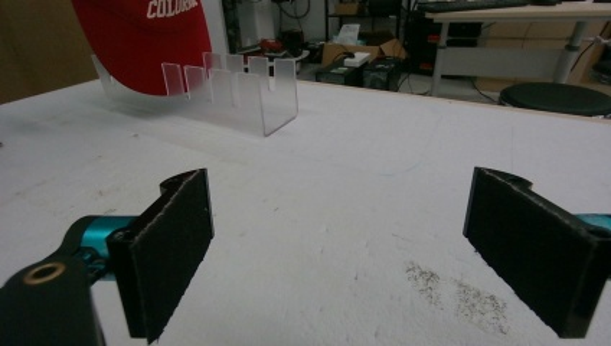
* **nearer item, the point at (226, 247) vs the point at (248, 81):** the point at (226, 247)
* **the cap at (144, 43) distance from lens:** 352 millimeters
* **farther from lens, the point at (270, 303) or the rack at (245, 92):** the rack at (245, 92)
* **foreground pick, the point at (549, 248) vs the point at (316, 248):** the point at (549, 248)
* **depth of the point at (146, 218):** 70 millimeters
